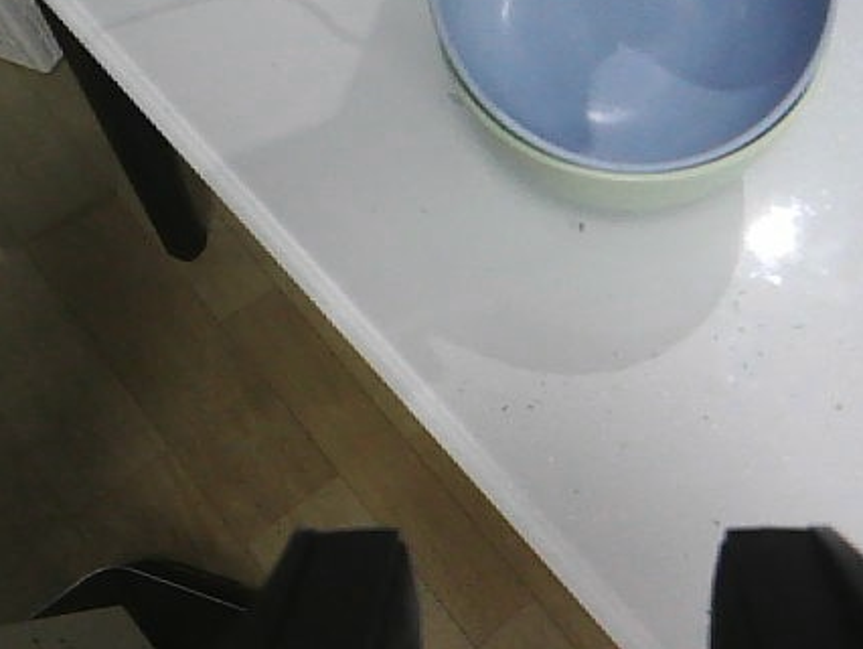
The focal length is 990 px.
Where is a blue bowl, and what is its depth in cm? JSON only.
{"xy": [639, 35], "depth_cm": 38.9}
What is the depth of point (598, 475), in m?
0.337
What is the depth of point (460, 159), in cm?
39.0
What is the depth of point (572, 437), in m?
0.343
